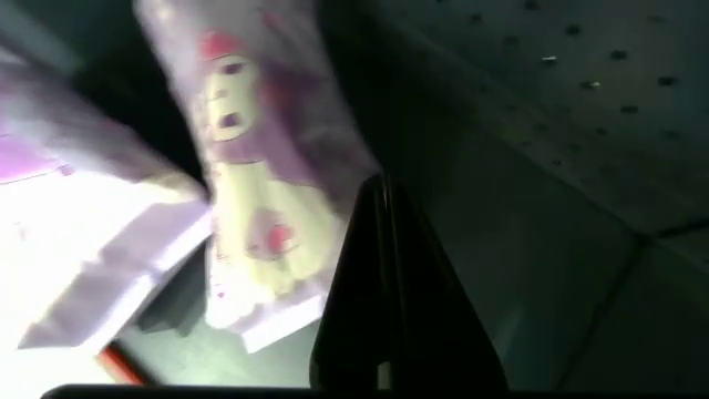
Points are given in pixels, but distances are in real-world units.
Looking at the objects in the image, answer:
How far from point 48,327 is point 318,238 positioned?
5.01 inches

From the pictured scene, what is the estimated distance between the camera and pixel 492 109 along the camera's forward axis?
0.254 metres

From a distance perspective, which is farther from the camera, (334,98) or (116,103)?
(116,103)

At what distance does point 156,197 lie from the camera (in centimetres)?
17.7

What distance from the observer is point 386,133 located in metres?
0.285

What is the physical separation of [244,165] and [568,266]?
0.228 m

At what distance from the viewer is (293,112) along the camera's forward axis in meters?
0.176

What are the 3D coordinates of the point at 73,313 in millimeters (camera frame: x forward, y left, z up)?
(169, 129, -52)

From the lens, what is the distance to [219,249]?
15.7 cm

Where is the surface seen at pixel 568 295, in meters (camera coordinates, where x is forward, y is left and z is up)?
(0.249, -0.147, -0.065)

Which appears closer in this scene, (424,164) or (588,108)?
(588,108)

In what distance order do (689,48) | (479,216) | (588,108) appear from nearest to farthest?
(689,48)
(588,108)
(479,216)

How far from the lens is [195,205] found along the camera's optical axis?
0.197 m

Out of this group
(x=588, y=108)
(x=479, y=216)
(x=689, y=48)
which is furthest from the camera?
(x=479, y=216)

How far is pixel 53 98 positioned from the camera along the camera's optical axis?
20.2 cm

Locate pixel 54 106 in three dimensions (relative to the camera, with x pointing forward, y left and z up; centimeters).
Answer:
(19.5, 16.0, 5.0)

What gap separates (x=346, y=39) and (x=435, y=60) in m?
0.088

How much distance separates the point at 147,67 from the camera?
12.63 inches

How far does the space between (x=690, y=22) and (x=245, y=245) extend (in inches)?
7.99

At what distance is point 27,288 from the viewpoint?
0.159m

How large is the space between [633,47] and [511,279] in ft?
0.499

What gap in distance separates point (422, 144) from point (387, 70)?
2.74 inches

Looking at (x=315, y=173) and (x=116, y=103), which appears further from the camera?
(x=116, y=103)
